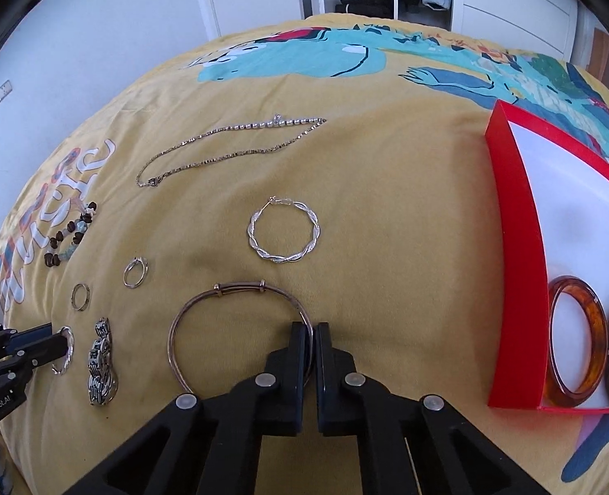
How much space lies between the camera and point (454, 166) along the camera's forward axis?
0.468 ft

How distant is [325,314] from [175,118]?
0.276 meters

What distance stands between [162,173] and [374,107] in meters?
0.187

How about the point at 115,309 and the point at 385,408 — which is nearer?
the point at 385,408

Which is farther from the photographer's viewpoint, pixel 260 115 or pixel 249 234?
pixel 260 115

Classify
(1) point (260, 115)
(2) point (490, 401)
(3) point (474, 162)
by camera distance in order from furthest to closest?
(1) point (260, 115)
(3) point (474, 162)
(2) point (490, 401)

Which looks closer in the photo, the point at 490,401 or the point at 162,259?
the point at 490,401

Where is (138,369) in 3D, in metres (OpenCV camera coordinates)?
(-0.086, 0.061, 0.098)

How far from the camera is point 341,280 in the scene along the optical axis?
11.3 centimetres

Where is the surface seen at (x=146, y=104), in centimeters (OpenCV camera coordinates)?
(-25.7, -23.9, 30.6)

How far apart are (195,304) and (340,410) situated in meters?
0.087

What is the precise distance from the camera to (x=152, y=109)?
283mm

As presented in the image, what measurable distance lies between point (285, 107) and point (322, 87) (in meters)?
0.055

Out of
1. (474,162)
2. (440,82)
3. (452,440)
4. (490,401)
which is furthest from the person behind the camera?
(440,82)

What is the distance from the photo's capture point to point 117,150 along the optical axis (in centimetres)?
23.2

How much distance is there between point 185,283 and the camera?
12.3 cm

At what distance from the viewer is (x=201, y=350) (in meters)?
0.103

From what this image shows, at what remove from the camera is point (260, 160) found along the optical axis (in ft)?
0.544

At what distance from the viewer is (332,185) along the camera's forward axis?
145 millimetres

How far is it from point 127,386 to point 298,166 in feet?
0.540

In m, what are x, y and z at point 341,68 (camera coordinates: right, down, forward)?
(0.045, -0.233, 0.266)

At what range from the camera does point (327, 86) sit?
227mm

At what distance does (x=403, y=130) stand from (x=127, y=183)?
23.9 cm
